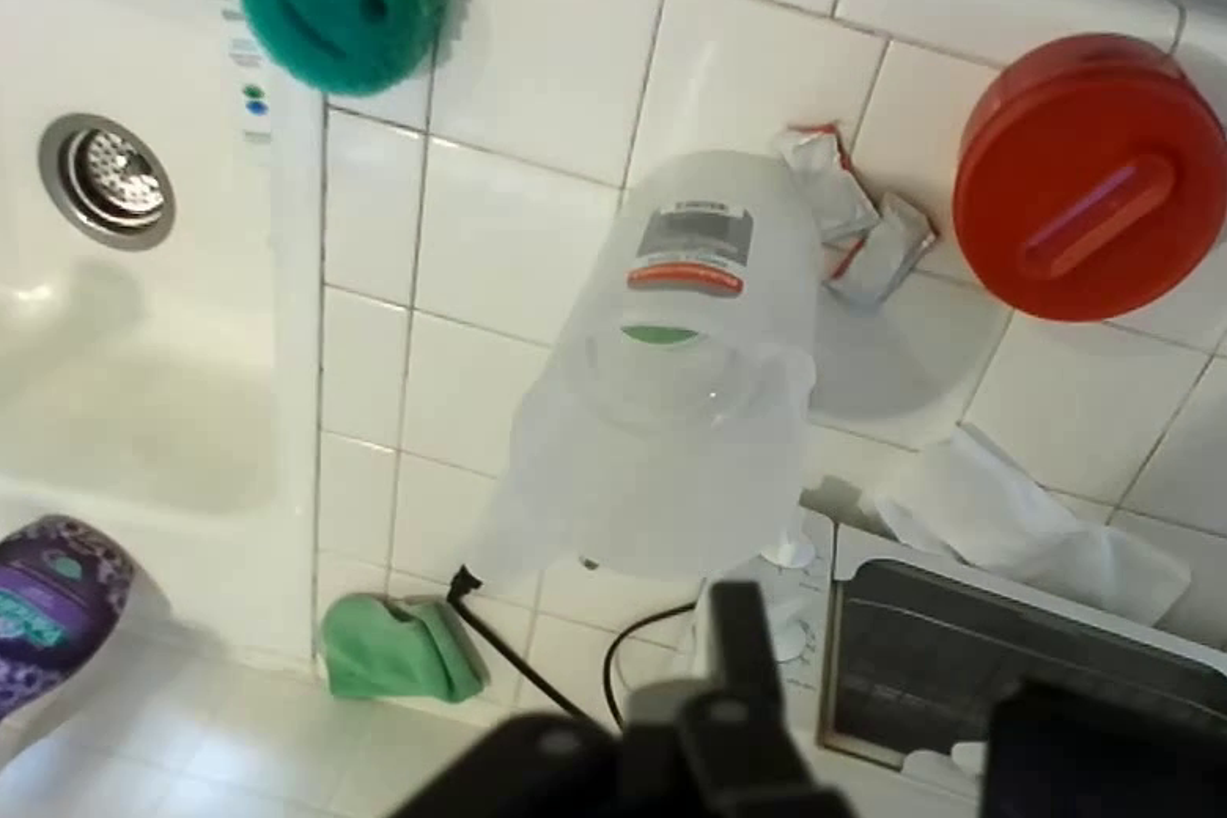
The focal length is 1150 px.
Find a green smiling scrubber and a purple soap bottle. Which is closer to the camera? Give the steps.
Green smiling scrubber: pixel (343, 18), depth ≈ 56.0 cm
Purple soap bottle: pixel (36, 600), depth ≈ 82.1 cm
Compare the depths: 56.0 < 82.1
Closer to the camera: green smiling scrubber
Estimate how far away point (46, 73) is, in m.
0.875
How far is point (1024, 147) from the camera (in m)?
0.516
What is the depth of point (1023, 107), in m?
0.513
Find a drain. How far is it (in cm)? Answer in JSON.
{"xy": [106, 180], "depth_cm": 93.6}
